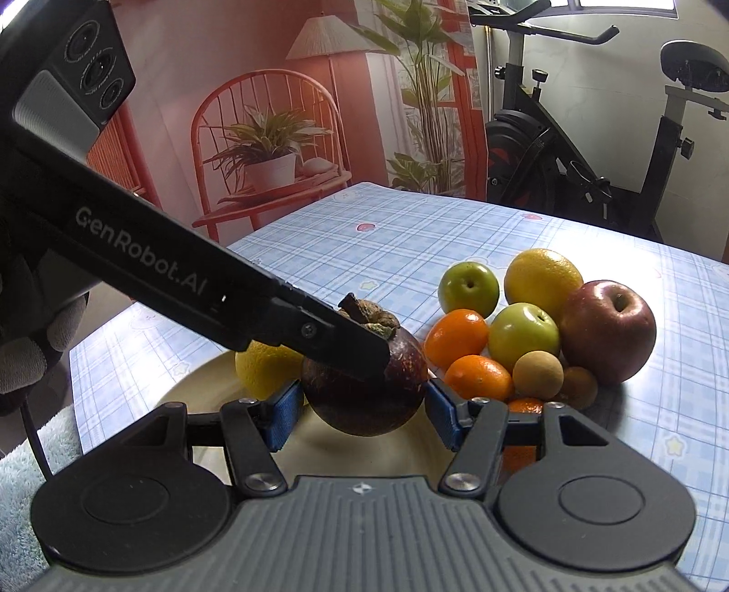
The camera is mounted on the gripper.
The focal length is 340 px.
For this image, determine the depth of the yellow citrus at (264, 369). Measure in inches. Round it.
7 inches
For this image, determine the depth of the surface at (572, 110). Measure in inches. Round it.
38 inches
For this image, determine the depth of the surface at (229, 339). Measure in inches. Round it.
3 inches
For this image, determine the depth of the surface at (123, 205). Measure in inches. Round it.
2 inches
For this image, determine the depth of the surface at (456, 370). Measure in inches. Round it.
7 inches
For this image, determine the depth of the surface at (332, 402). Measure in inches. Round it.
5 inches
